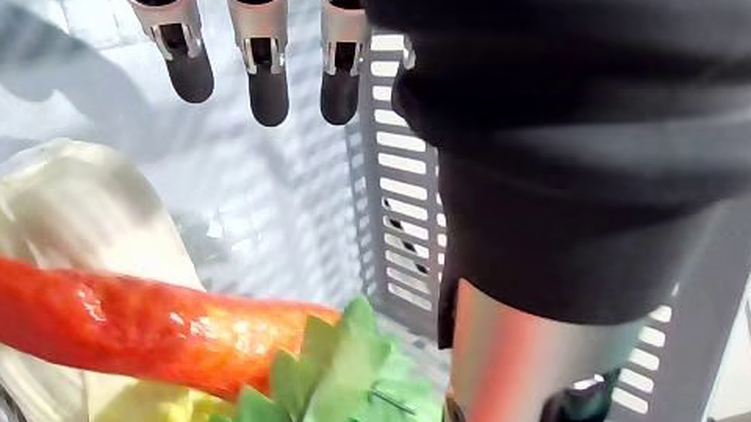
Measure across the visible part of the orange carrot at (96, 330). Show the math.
True size ≈ 2.9 cm
Edge pixels: (90, 370), (106, 273)
Size in pixels = √((106 - 90)² + (370 - 273)²) = 98 px
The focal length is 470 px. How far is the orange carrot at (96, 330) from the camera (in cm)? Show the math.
Depth = focal length · true size / size in pixels = 470 · 2.9 / 98 = 13.9 cm
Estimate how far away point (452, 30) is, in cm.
5.7
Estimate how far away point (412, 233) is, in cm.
34.6
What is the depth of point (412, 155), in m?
0.321
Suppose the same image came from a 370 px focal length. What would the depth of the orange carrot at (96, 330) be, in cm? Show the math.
Depth = focal length · true size / size in pixels = 370 · 2.9 / 98 = 10.9 cm
